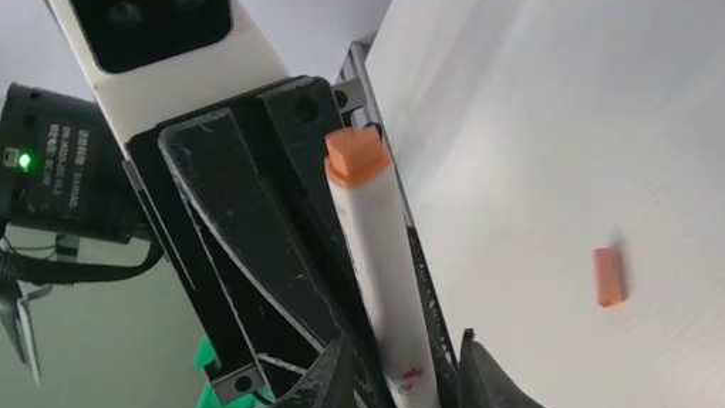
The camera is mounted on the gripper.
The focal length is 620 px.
**Question:** Check whether the end effector's approach axis comes within 1.1 inches of the white marker pen at (x=366, y=191). Answer yes or no.
**Answer:** No

**Question:** What is the forward (approach-axis) distance from the jaw tips to the short salmon-orange pen cap at (x=357, y=155), in inches? Tell me briefly.
**Answer:** 0.2 inches in the pointing direction.

**Question:** teleop check: sideways distance from claw to the short salmon-orange pen cap at (x=357, y=155), in inches? Tell me briefly.
**Answer:** Just about 0.3 inches left.

**Question:** Compute the depth of the white marker pen at (x=366, y=191) in camera coordinates. Measure in inches. Tell me briefly.
**Answer:** It's roughly 4.4 inches from the lens.

